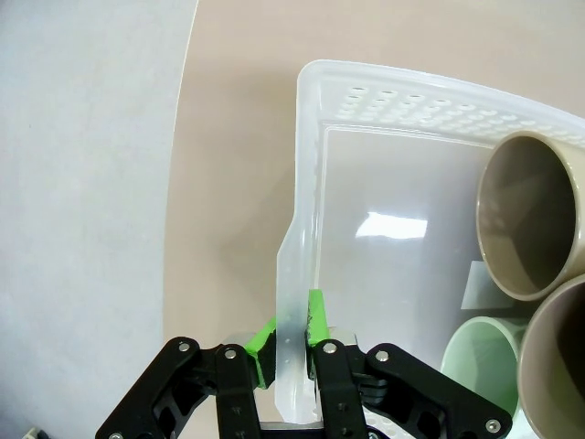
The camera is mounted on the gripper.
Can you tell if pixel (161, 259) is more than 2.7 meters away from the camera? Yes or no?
No.
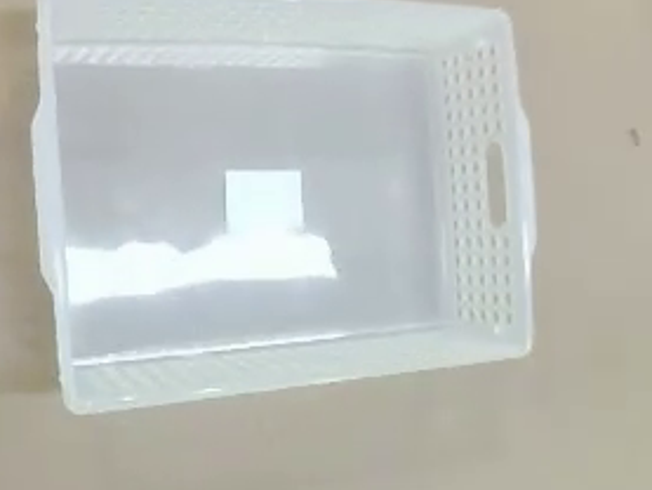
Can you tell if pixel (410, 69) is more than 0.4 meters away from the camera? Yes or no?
Yes.
